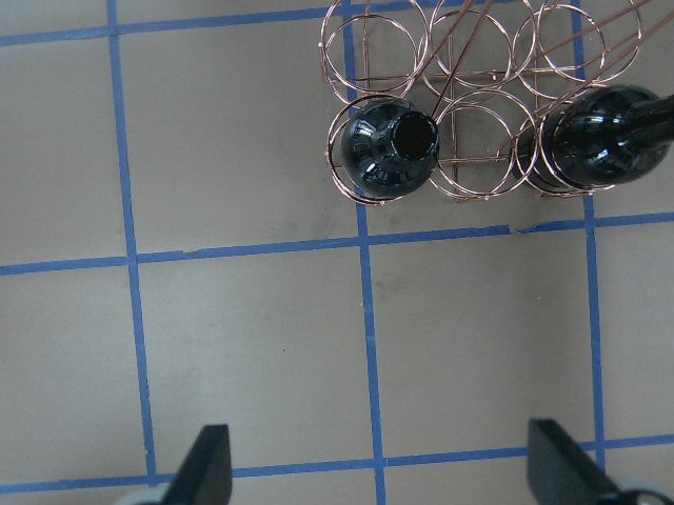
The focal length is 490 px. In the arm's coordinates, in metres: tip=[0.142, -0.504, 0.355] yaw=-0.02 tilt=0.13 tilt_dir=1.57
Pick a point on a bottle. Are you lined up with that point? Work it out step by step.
Bottle: at (392, 139)
Where the gripper would land: (353, 312)
Offset right in the picture ≈ 0.018 m
Offset up in the picture ≈ 0.118 m
Picture right, in the arm's axes = (cos(yaw), sin(yaw)) = (cos(-0.02), sin(-0.02)) = (1.000, -0.020)
Picture up, in the arm's axes = (-sin(yaw), cos(yaw)) = (0.020, 1.000)
Move = offset right × picture right + offset up × picture up = 0.018 × (1.000, -0.020) + 0.118 × (0.020, 1.000) = (0.020, 0.118) m
Goal = tip + move = (0.142, -0.504) + (0.020, 0.118) = (0.162, -0.386) m
Length of the move = √(0.020² + 0.118²) = 0.120 m
Lined up (within 0.02 m)? 0.120 ≥ 0.02, so no
